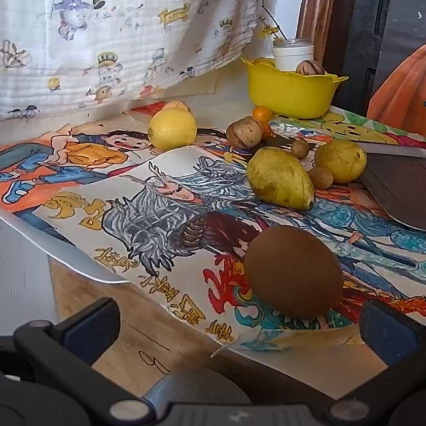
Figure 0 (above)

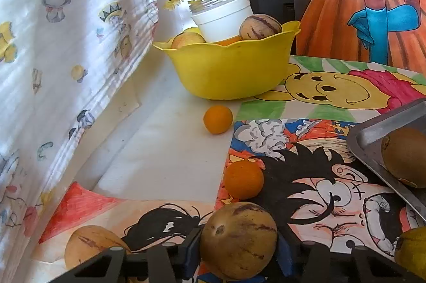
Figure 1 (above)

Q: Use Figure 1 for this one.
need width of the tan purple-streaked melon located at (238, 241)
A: About 42 millimeters.
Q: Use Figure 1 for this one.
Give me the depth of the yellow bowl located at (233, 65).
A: About 268 millimeters from the camera.
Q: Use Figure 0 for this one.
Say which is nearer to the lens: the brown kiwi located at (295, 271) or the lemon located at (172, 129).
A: The brown kiwi.
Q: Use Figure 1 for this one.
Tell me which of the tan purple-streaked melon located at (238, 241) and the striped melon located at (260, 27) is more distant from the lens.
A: the striped melon
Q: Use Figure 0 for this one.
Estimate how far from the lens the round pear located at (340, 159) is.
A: The depth is 415 millimeters.
